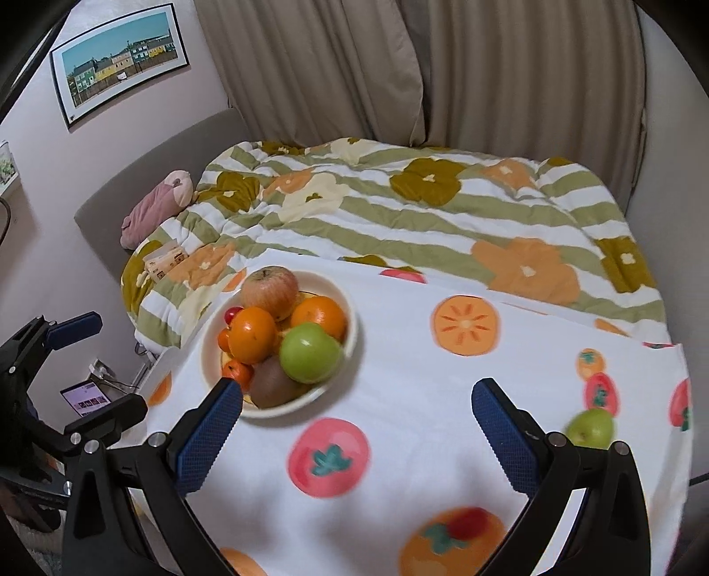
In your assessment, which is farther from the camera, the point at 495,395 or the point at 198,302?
the point at 198,302

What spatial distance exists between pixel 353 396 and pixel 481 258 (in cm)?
47.7

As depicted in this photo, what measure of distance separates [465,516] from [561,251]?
2.117 feet

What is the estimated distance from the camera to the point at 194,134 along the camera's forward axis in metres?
1.02

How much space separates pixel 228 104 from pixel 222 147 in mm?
371

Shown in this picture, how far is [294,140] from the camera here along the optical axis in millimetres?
1334

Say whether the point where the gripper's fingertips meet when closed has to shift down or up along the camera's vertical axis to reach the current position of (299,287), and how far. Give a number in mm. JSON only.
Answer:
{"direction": "up", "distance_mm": 57}

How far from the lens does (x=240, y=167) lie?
1.08 m

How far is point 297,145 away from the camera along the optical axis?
135.5 centimetres

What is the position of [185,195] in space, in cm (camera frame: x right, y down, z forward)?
(-67.4, -42.7, 86.3)

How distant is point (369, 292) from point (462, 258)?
13.48 inches

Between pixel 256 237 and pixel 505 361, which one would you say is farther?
pixel 256 237

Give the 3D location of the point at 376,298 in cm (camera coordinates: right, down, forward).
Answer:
(2.7, -0.5, 34.2)

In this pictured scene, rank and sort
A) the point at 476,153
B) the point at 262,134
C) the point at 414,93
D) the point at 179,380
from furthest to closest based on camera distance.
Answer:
1. the point at 262,134
2. the point at 476,153
3. the point at 414,93
4. the point at 179,380

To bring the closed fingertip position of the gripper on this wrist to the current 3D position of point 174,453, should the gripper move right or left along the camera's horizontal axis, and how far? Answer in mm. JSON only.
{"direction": "left", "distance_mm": 54}

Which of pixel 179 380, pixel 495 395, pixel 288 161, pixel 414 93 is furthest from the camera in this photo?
pixel 288 161

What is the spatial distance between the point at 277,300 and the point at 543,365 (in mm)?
305

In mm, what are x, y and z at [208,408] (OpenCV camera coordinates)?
(-52, 38, 82)

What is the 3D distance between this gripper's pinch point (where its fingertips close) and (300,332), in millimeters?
113

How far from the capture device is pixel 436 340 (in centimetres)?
28.9

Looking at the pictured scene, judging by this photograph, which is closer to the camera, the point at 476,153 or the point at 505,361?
the point at 505,361

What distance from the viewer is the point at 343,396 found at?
267 millimetres

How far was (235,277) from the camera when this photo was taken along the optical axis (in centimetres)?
41.8

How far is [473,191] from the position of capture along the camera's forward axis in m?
0.69

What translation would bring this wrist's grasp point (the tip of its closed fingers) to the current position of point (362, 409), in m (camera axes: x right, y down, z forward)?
(0.006, 0.069, 0.126)

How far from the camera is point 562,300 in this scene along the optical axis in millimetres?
467

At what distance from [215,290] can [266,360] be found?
21.81 inches
